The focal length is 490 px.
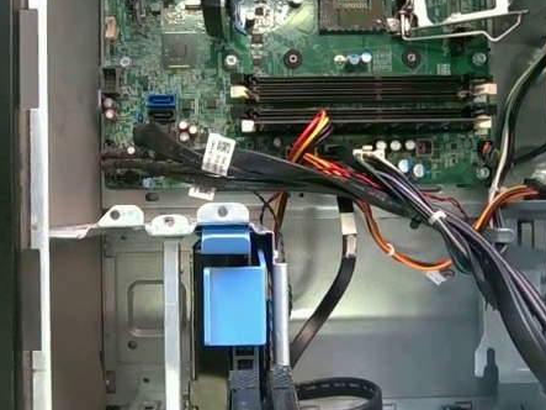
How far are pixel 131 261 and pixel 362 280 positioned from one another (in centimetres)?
15.2

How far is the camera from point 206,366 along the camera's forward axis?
6.57 inches

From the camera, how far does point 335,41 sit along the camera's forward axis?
0.31m

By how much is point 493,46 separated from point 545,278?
162 mm

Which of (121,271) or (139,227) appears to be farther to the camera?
(121,271)

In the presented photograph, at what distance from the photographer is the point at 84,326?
0.26 metres

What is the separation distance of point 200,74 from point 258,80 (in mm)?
38

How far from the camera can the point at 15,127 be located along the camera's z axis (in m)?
0.14

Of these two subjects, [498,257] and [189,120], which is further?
[189,120]

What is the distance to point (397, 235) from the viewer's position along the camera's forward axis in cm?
32.7

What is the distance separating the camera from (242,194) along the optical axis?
287mm

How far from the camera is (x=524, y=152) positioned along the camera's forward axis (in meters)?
0.33

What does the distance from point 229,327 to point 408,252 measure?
19.4 centimetres

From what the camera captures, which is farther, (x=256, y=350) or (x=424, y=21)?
(x=424, y=21)

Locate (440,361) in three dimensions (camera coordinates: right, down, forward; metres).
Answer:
(0.110, 0.103, 0.333)

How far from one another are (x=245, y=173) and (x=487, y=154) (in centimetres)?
16.2

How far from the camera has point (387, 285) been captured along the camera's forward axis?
0.33m

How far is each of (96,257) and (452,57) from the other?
25.6cm

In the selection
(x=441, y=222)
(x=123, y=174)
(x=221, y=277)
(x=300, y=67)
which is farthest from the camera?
(x=300, y=67)

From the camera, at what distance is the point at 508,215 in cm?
29.6

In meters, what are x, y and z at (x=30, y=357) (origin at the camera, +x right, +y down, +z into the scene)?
(-0.076, 0.048, 0.148)

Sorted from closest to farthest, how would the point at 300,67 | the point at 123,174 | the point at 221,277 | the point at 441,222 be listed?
the point at 221,277
the point at 441,222
the point at 123,174
the point at 300,67

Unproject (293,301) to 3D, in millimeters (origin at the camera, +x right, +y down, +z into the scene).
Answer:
(13, 63, 324)
